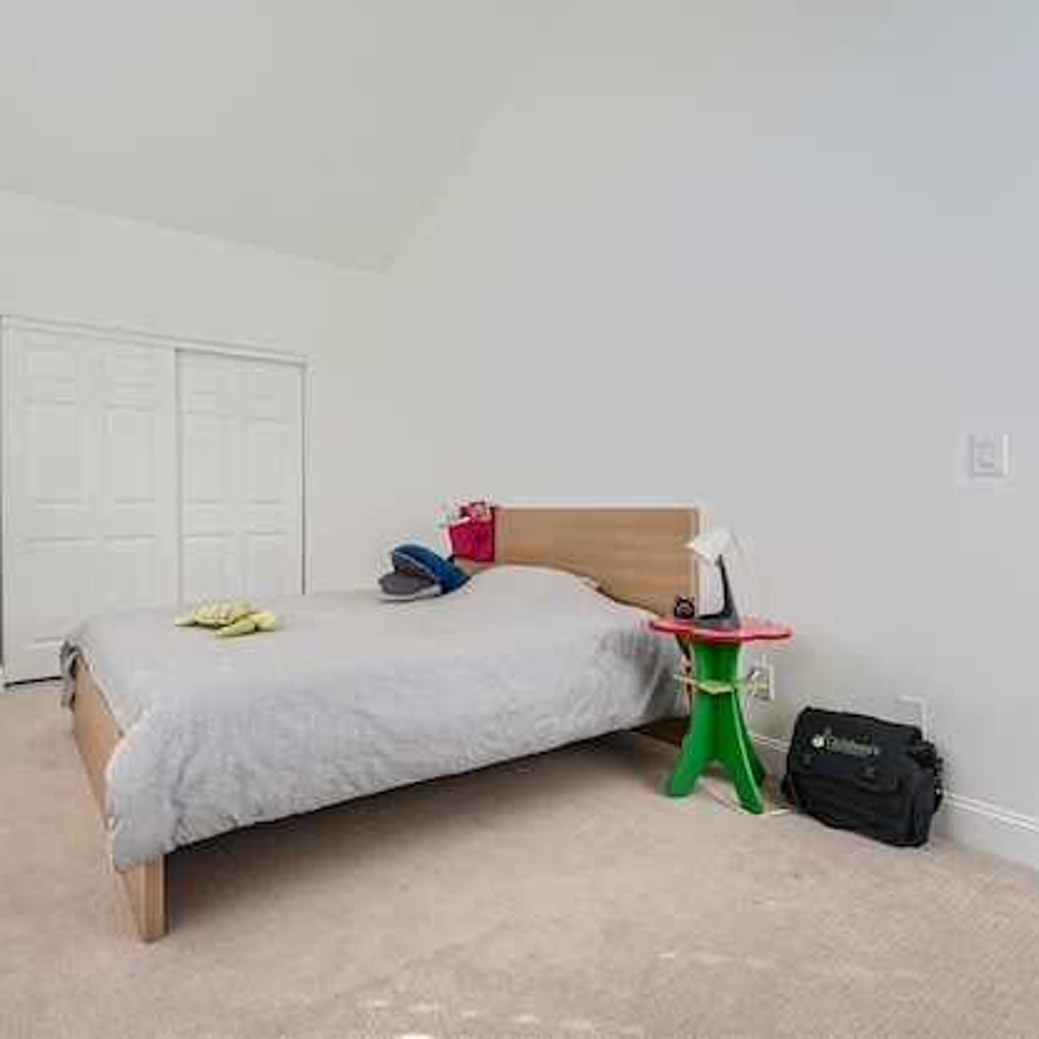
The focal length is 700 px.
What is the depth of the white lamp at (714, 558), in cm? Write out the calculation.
Opposite edges: (716, 526), (724, 630)
Physical span ~ 33.6 cm
Span in pixels = sqrt((724 - 716)**2 + (630 - 526)**2) = 104 px
Distance from the camera = focal length * physical span / span in pixels = 700 * 33.6 / 104 = 226.2 cm
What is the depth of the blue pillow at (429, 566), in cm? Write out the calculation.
Opposite edges: (391, 550), (467, 582)
Physical span ~ 36.6 cm
Span in pixels = sqrt((467 - 391)**2 + (582 - 550)**2) = 82 px
Distance from the camera = focal length * physical span / span in pixels = 700 * 36.6 / 82 = 312.4 cm
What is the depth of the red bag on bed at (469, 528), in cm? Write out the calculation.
Opposite edges: (476, 499), (476, 562)
Physical span ~ 33.5 cm
Span in pixels = 562 - 499 = 63 px
Distance from the camera = focal length * physical span / span in pixels = 700 * 33.5 / 63 = 372.2 cm
